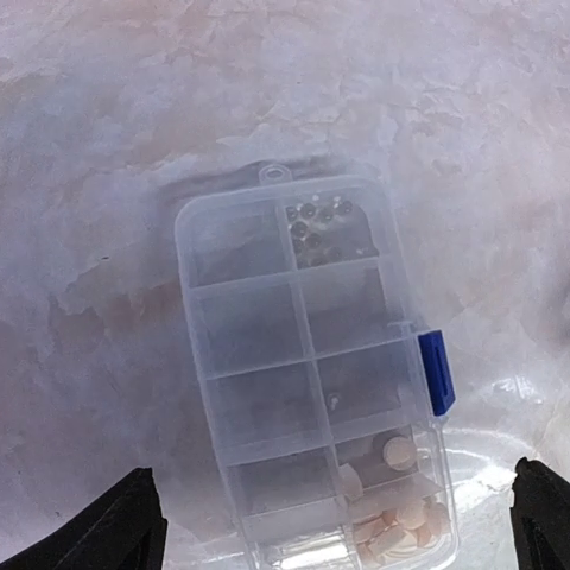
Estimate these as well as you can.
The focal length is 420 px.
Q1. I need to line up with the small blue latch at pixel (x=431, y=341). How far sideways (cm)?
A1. Looks like 3.2 centimetres to the right.

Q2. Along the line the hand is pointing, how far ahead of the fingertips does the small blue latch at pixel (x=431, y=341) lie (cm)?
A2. About 5.1 centimetres, forward only.

